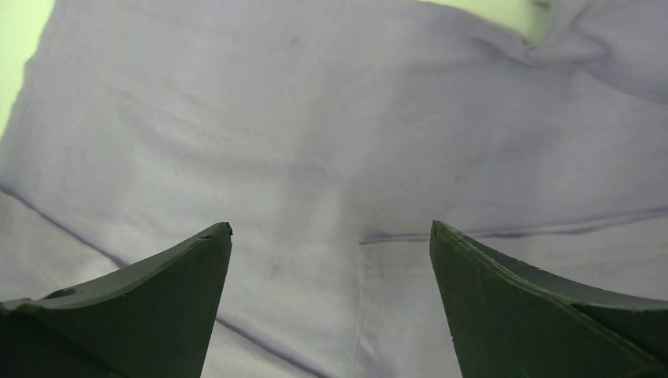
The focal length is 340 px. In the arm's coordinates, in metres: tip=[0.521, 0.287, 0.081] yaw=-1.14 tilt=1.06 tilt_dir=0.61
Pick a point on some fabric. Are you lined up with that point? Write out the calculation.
Fabric: at (325, 124)
Where the gripper would land, going straight down: (362, 232)
Offset right in the image ≈ -0.024 m
Offset up in the image ≈ 0.073 m
Image right, in the arm's axes = (cos(yaw), sin(yaw)) = (cos(-1.14), sin(-1.14)) = (0.418, -0.909)
Image up, in the arm's axes = (-sin(yaw), cos(yaw)) = (0.909, 0.418)
Move = offset right × image right + offset up × image up = -0.024 × (0.418, -0.909) + 0.073 × (0.909, 0.418) = (0.056, 0.052) m
New position = tip + move = (0.521, 0.287) + (0.056, 0.052) = (0.577, 0.339) m
Length of the move = √(0.056² + 0.052²) = 0.076 m
Lined up (within 0.02 m)? 0.076 ≥ 0.02, so no
